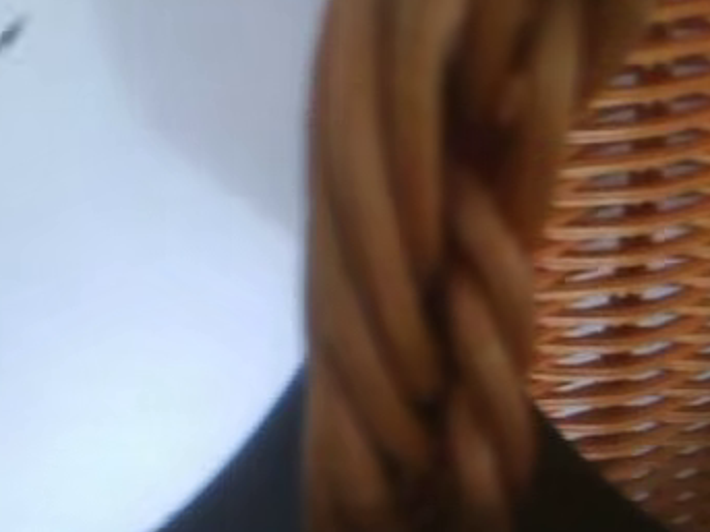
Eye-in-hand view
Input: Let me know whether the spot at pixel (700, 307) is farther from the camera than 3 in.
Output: yes
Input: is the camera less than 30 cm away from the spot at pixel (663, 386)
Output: yes
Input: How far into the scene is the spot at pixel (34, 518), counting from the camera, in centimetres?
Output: around 23.8 cm
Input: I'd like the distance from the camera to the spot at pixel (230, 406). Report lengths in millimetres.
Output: around 238 mm
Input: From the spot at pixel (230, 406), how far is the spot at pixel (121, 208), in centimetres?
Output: around 5.2 cm
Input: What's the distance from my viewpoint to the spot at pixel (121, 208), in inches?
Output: around 8.4 in
